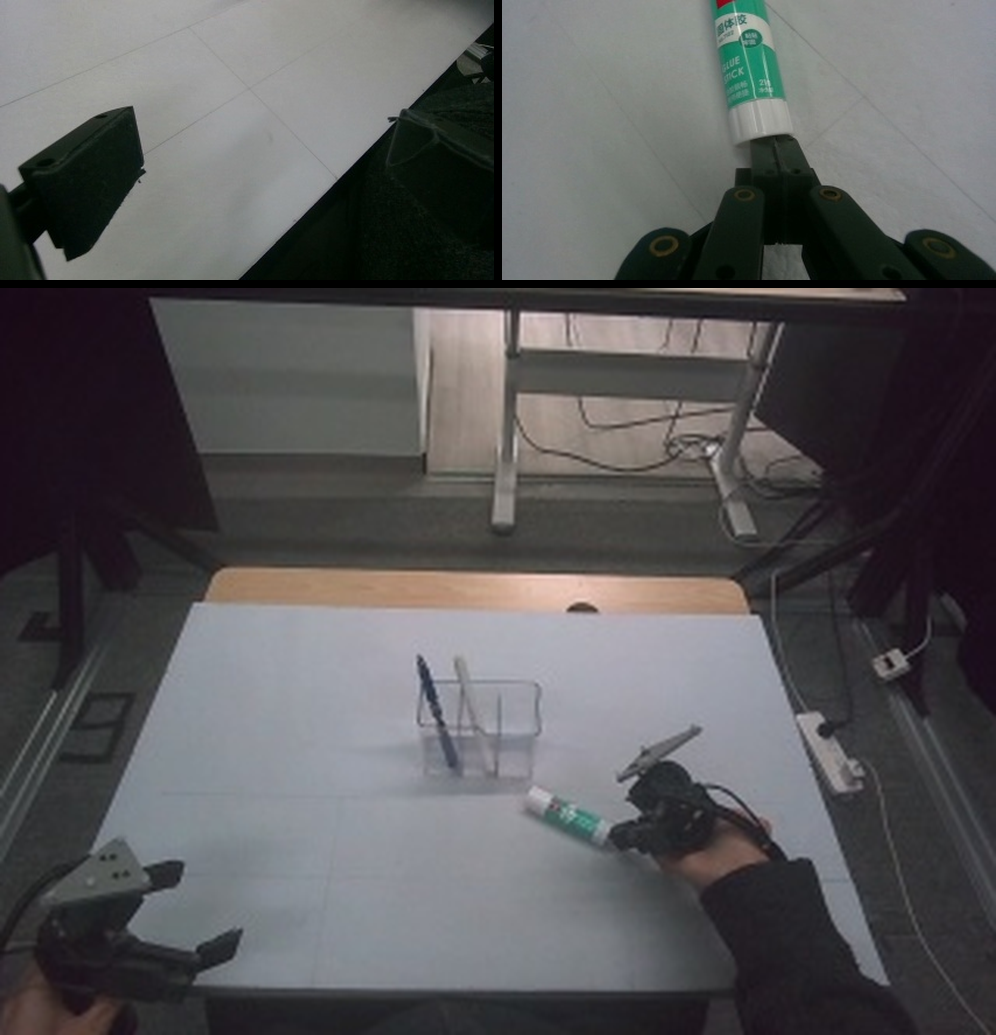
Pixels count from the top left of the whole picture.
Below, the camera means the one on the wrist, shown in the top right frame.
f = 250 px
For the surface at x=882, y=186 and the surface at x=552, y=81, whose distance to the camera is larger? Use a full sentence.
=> When the surface at x=882, y=186 and the surface at x=552, y=81 are compared by camera distance, the farther is the surface at x=552, y=81.
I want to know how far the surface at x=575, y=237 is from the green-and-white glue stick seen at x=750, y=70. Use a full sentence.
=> The distance from the surface at x=575, y=237 to the green-and-white glue stick seen at x=750, y=70 is 4.6 inches.
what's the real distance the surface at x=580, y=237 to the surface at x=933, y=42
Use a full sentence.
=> The actual distance between the surface at x=580, y=237 and the surface at x=933, y=42 is close to 7.5 inches.
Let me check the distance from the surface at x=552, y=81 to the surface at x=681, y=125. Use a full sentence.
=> As the crow flies, the surface at x=552, y=81 to the surface at x=681, y=125 is 3.2 inches.
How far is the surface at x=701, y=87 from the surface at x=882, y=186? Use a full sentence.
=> From the surface at x=701, y=87 to the surface at x=882, y=186 it is 3.7 inches.
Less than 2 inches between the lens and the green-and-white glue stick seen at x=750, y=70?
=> no
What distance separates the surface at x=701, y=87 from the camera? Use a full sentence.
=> The distance from the camera to the surface at x=701, y=87 is 5.0 inches.
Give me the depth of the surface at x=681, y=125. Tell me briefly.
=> The surface at x=681, y=125 sits 4.9 inches from the camera.
